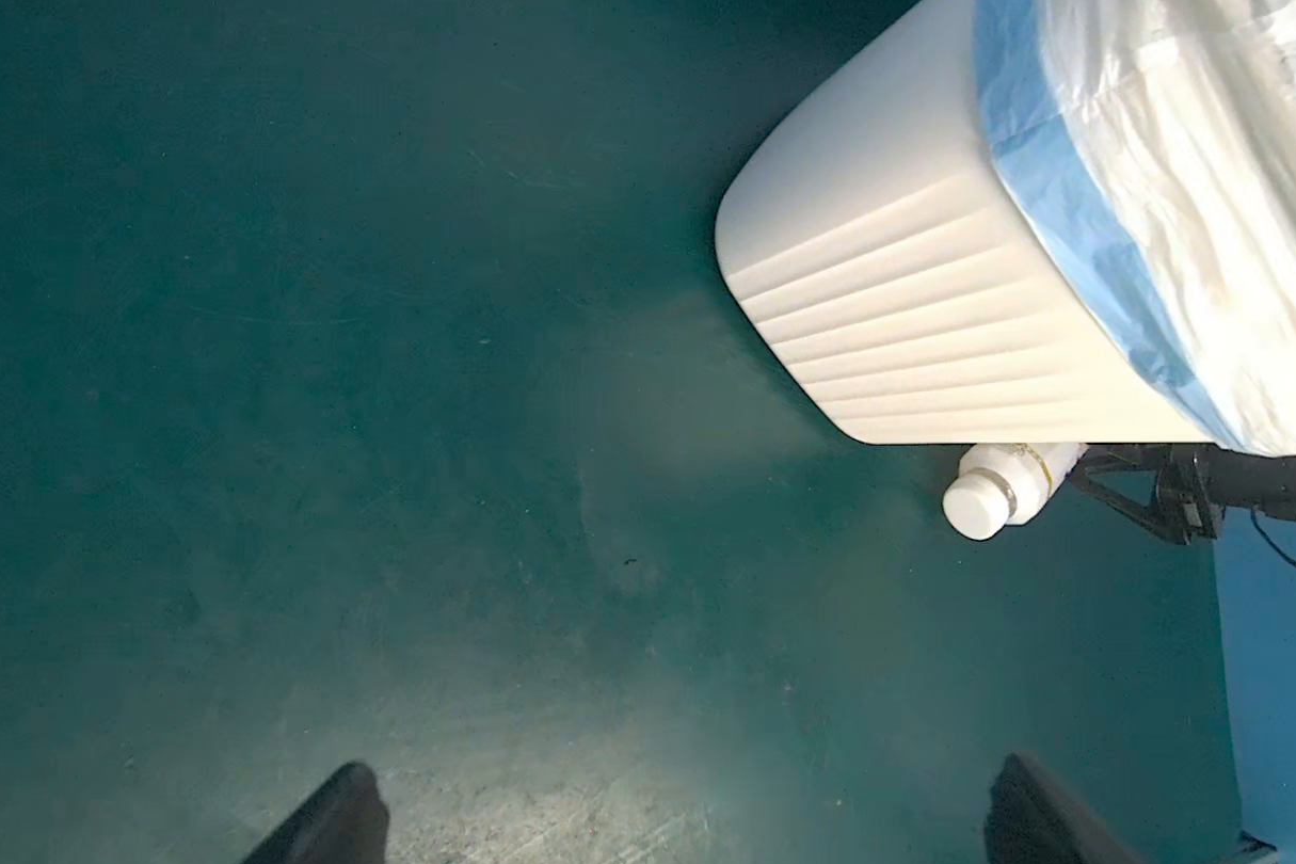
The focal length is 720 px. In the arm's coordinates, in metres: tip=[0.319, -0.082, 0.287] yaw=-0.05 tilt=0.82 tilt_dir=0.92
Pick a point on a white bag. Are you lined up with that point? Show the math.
White bag: pixel (1190, 174)
Where the gripper would land if lowered straight down: (373, 564)
Offset right in the image ≈ 0.181 m
Offset up in the image ≈ 0.118 m
Image right, in the arm's axes = (cos(yaw), sin(yaw)) = (cos(-0.05), sin(-0.05)) = (0.999, -0.050)
Image up, in the arm's axes = (-sin(yaw), cos(yaw)) = (0.050, 0.999)
Move = offset right × image right + offset up × image up = 0.181 × (0.999, -0.050) + 0.118 × (0.050, 0.999) = (0.187, 0.109) m
Goal = tip + move = (0.319, -0.082) + (0.187, 0.109) = (0.506, 0.027) m
Distance to move = √(0.187² + 0.109²) = 0.216 m
Lined up (within 0.02 m)? 0.216 ≥ 0.02, so no
